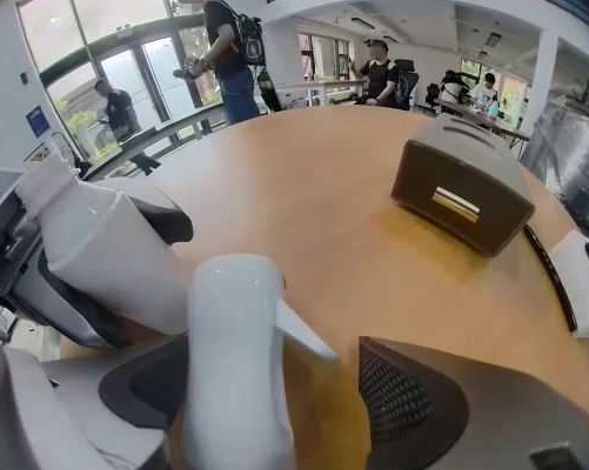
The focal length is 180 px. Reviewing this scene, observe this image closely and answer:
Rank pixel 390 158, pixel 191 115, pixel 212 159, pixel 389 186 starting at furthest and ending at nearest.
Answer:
pixel 191 115 → pixel 212 159 → pixel 390 158 → pixel 389 186

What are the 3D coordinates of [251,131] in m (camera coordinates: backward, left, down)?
(-0.454, 0.116, -0.294)

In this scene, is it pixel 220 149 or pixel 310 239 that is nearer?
pixel 310 239

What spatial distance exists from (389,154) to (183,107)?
17.537ft

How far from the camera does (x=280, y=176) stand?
0.845ft

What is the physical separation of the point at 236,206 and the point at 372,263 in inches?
6.80

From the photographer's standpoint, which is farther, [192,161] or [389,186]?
[192,161]

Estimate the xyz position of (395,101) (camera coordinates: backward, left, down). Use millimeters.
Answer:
(-2110, -1487, -1935)

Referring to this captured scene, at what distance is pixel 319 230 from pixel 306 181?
0.303ft

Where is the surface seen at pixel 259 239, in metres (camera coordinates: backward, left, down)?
(-0.182, 0.037, 0.004)

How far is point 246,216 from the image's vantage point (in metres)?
0.207

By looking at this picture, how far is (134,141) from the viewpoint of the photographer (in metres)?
0.932

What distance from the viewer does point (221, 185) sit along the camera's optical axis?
0.870ft

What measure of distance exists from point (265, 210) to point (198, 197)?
4.96 inches

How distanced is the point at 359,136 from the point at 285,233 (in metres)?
0.305

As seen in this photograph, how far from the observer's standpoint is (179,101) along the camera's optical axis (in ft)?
10.902

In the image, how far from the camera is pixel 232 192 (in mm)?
246

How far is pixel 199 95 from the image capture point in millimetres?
3604

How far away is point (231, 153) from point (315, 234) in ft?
0.971

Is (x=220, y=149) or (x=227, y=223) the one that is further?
(x=220, y=149)

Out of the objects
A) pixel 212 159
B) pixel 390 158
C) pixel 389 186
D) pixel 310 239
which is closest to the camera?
pixel 310 239

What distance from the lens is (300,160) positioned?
0.942ft

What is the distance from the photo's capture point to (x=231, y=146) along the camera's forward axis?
388 mm
